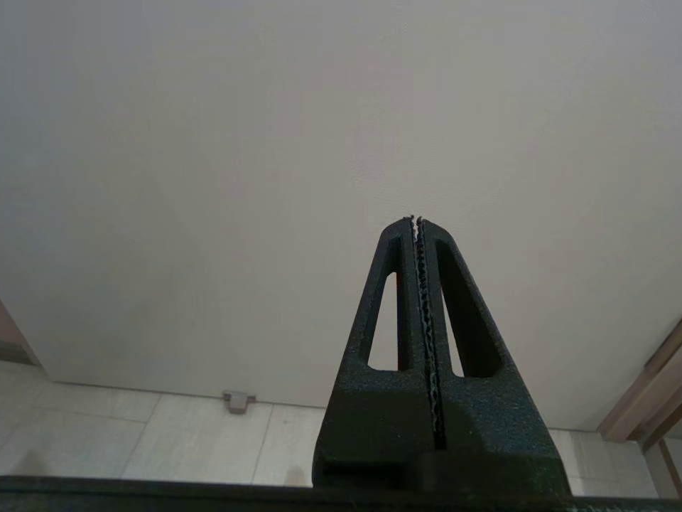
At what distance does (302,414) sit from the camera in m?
0.780

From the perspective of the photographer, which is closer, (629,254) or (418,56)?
(418,56)

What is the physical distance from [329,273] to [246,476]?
37.6 centimetres

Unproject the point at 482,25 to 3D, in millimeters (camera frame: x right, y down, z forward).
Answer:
(117, -191, 369)

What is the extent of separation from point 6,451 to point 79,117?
57.8 cm

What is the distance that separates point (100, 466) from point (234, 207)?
50.0cm

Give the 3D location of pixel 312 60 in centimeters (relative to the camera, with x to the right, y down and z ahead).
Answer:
(-2.5, -17.4, 40.6)

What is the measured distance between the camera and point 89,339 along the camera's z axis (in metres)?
0.722

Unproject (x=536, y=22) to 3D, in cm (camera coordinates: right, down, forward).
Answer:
(16.1, -19.3, 36.2)

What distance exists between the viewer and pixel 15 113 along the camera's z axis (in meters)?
0.478

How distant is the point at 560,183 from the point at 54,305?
0.693 m

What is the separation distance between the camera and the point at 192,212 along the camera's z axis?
53.5 cm

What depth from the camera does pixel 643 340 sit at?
23.36 inches

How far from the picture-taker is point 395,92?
41.5 centimetres

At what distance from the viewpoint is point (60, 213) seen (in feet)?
1.834

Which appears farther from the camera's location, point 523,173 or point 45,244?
point 45,244

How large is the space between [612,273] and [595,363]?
0.598 feet

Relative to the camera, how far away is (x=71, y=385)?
81.4cm

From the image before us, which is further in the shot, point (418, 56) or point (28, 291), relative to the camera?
point (28, 291)

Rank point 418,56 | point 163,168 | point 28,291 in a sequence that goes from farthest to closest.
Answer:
point 28,291, point 163,168, point 418,56

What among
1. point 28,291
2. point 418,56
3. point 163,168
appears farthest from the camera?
point 28,291

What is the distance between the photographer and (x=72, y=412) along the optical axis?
0.778 metres

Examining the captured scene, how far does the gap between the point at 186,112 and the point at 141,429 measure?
55.4 cm
